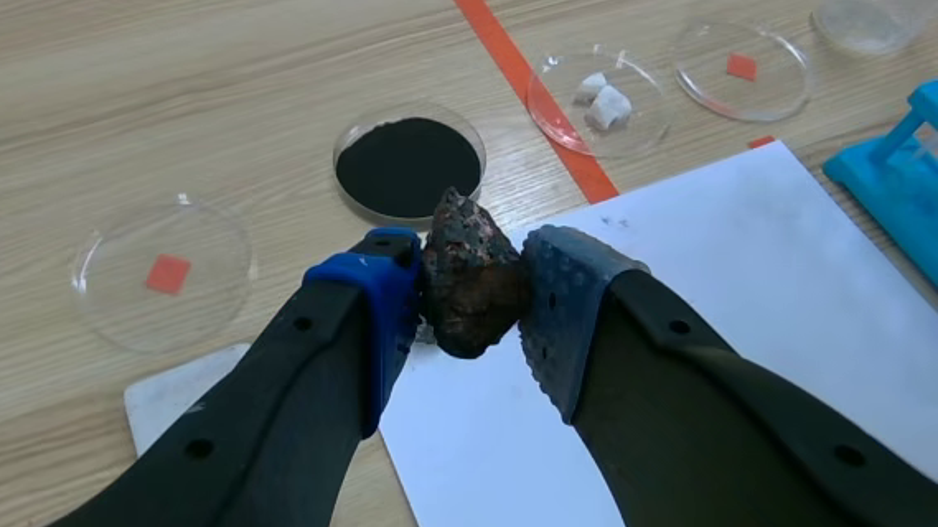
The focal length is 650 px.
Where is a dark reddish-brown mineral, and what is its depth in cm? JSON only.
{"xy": [478, 287], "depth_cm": 14.0}
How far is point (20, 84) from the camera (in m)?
0.411
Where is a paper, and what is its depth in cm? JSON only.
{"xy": [742, 233], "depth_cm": 36.6}
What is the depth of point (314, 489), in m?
0.101
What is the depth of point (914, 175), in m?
0.369
